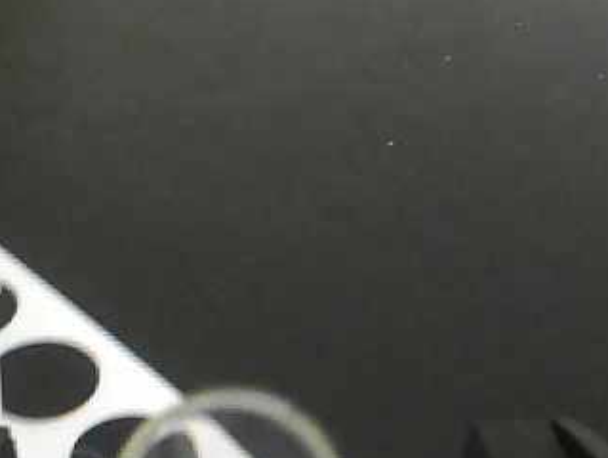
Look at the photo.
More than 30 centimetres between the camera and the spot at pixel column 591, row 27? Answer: yes
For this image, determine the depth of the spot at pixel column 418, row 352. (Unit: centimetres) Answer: 35.3 centimetres
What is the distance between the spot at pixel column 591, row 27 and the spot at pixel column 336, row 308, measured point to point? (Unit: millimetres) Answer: 326 millimetres
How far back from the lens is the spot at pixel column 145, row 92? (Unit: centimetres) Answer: 47.8 centimetres
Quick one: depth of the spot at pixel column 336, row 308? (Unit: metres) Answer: 0.366 metres
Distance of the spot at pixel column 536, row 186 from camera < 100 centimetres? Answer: yes
